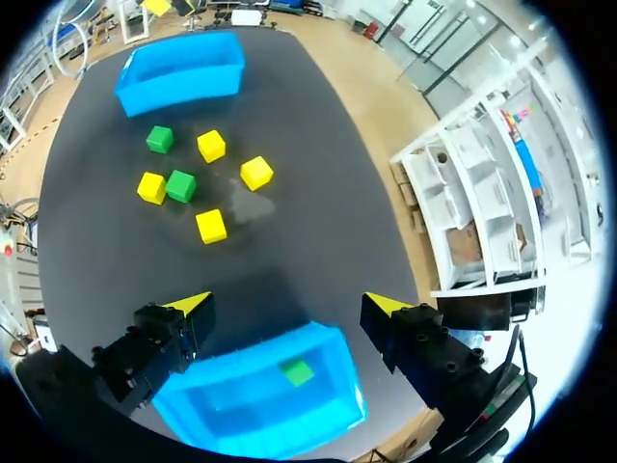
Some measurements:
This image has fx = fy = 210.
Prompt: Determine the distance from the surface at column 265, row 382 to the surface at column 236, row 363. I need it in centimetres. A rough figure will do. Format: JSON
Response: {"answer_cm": 7}

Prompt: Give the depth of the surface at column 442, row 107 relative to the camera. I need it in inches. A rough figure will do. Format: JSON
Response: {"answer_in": 78}

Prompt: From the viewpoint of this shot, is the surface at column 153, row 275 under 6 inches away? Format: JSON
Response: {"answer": false}

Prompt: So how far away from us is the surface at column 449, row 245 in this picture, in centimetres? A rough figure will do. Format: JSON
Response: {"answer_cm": 121}

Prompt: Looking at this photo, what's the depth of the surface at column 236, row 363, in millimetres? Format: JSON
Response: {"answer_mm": 178}

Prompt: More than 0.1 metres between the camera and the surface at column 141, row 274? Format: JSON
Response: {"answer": true}

